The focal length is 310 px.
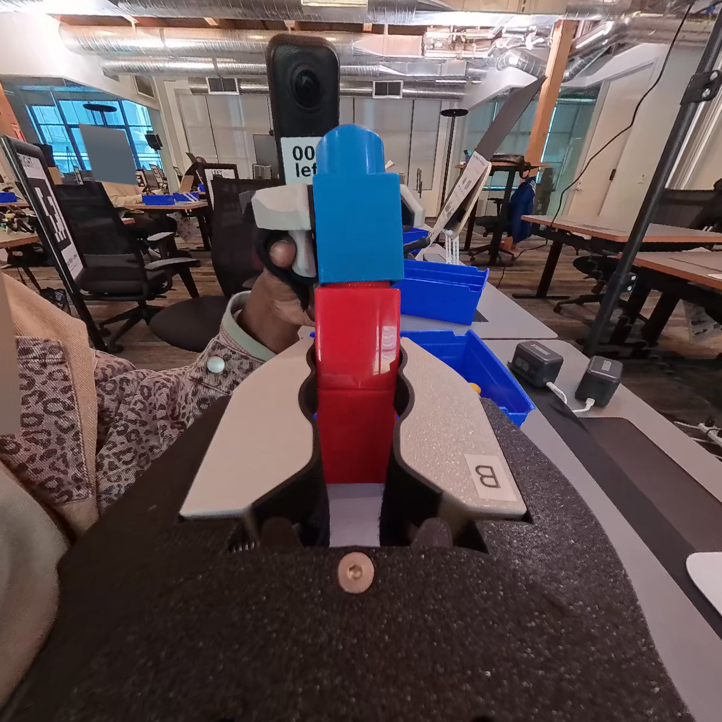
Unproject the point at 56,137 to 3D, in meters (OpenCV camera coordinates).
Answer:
(-4.919, -3.617, 4.941)

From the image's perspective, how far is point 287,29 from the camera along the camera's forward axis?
4780 mm

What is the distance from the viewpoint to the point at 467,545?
0.065m

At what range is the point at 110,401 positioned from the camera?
0.912 feet

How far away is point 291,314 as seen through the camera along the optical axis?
8.96 inches

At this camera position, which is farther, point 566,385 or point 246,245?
point 246,245

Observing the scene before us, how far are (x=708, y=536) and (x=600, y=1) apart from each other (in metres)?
5.620

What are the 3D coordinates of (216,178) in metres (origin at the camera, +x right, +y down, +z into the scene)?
(-0.679, -0.863, 1.440)

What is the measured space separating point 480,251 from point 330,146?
196.16 inches

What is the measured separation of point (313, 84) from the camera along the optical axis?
19.2 centimetres

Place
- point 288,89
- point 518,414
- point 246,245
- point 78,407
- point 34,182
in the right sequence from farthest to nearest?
point 246,245 > point 34,182 > point 518,414 > point 78,407 > point 288,89

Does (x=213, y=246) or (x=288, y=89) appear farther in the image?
(x=213, y=246)

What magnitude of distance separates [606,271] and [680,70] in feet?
14.678

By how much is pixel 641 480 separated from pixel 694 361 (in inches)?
94.18

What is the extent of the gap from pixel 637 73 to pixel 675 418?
18.660ft

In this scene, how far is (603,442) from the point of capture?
448 mm

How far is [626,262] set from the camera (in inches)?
23.75

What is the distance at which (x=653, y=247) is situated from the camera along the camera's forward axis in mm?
1881

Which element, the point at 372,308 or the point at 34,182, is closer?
the point at 372,308

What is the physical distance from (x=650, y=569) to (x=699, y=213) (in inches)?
121.51

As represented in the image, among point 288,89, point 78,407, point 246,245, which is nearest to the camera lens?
point 288,89

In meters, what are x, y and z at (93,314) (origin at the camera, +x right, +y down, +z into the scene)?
(-2.197, -0.388, 2.516)

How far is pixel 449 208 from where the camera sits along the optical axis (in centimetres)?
109.4
